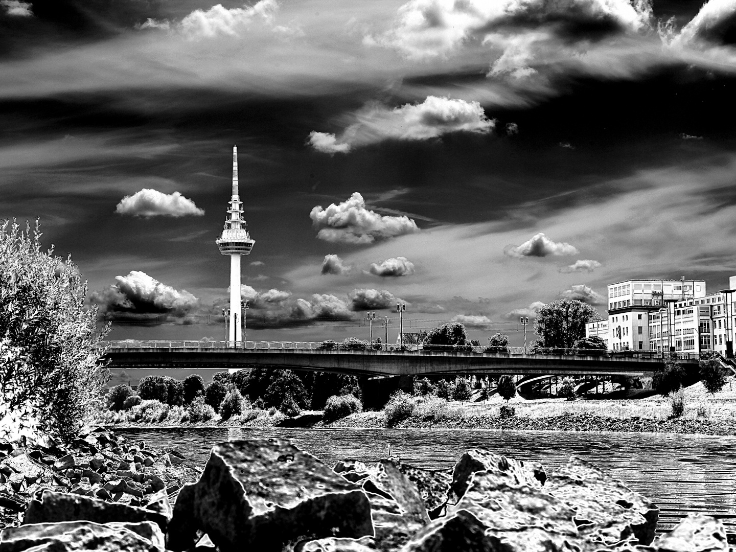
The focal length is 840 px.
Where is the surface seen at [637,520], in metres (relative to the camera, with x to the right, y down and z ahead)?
(4.32, 3.92, 13.50)

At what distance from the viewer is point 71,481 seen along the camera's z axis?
77.7 ft

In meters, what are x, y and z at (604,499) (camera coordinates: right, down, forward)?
(3.97, 3.74, 14.09)

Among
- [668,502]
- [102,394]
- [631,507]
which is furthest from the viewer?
[102,394]

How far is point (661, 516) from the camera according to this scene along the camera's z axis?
74.0ft

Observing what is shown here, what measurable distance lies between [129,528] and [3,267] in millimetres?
28293

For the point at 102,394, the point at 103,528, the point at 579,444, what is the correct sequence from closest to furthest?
the point at 103,528 < the point at 102,394 < the point at 579,444

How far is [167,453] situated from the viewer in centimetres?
3494

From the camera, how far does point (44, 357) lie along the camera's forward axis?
35.2 metres

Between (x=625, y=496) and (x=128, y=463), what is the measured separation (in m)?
20.1

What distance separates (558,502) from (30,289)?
97.5ft

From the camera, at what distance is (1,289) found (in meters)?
34.5

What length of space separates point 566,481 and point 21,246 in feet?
95.8

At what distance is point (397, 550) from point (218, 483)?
95.3 inches

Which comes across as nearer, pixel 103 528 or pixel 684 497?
pixel 103 528

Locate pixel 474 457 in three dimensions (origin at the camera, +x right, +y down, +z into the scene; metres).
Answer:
(1.71, 2.93, 13.56)

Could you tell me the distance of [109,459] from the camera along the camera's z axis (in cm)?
3172

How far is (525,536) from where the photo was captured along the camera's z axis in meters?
9.46

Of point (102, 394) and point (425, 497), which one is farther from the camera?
point (102, 394)

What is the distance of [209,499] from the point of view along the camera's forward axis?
1069 centimetres

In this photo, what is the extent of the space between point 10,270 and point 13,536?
28176 millimetres

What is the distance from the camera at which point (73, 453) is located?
3014cm
